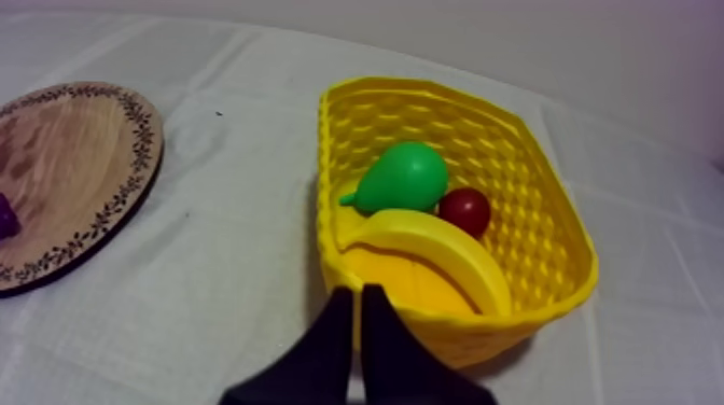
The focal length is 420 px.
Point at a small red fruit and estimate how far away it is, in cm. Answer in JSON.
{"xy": [465, 208], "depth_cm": 34.1}
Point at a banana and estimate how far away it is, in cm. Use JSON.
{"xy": [453, 253], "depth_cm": 31.6}
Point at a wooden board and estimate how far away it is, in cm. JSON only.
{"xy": [69, 178], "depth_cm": 31.8}
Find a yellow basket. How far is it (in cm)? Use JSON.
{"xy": [548, 232], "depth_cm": 29.4}
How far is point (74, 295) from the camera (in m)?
0.246
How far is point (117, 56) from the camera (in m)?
0.474
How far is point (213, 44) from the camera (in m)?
0.526
